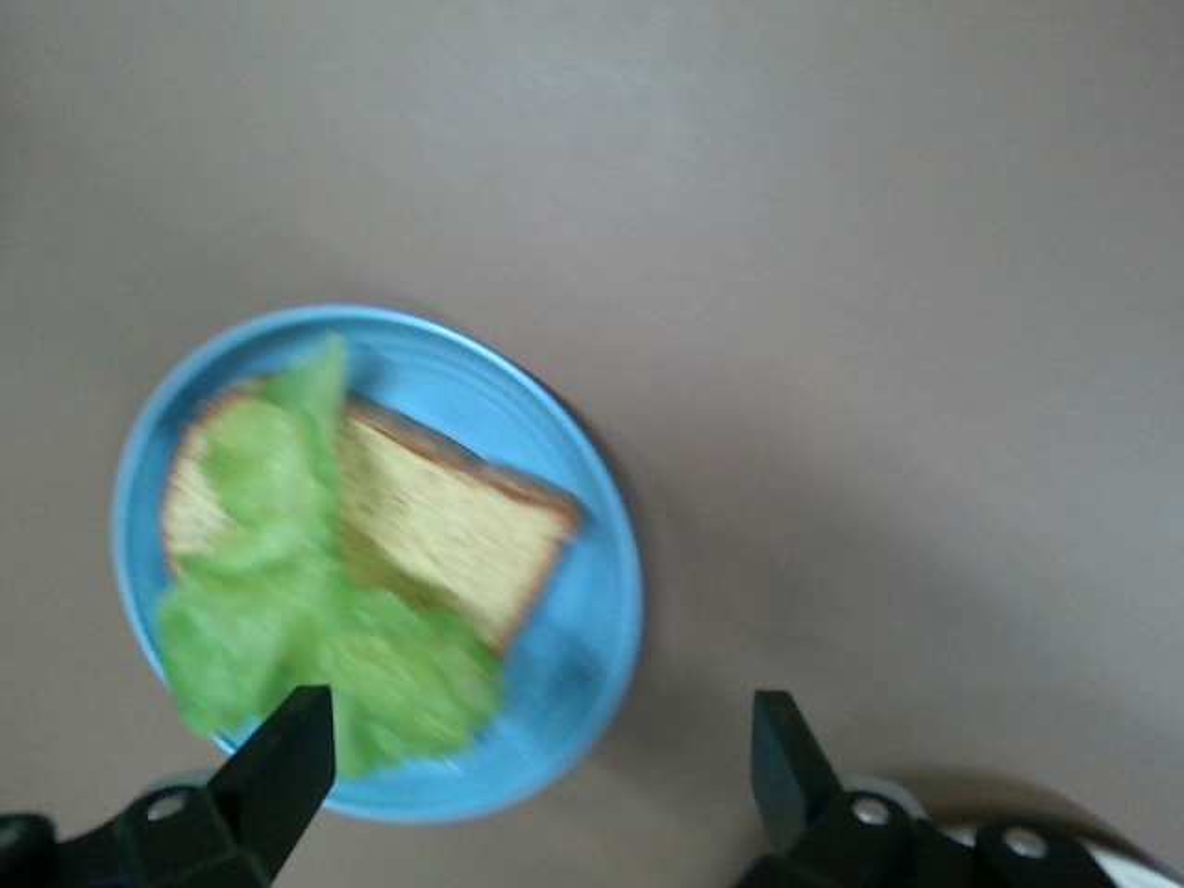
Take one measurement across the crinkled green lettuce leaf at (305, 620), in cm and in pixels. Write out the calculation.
Actual size ≈ 13.6 cm
Edge pixels: (211, 426), (377, 767)
Apparent size = √((377 − 211)² + (767 − 426)²) = 379 px
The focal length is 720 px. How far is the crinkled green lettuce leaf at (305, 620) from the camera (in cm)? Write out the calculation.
Distance from the camera = focal length × actual size / apparent size = 720 × 13.6 / 379 = 25.8 cm
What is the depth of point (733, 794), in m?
0.28
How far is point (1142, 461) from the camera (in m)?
0.23
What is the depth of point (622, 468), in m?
0.26
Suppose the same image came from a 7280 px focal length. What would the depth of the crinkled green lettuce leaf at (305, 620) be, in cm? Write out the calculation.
Distance from the camera = focal length × actual size / apparent size = 7280 × 13.6 / 379 = 261.2 cm
